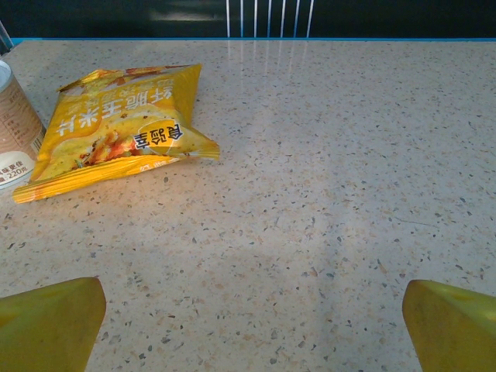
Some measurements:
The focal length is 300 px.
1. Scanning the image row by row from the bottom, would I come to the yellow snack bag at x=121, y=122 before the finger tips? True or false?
False.
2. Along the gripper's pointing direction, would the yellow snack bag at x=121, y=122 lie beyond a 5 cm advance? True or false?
True
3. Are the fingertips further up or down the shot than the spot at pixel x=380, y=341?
The fingertips are further up in the shot.
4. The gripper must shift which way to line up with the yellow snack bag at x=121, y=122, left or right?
To center on the yellow snack bag at x=121, y=122, the arm must translate left.
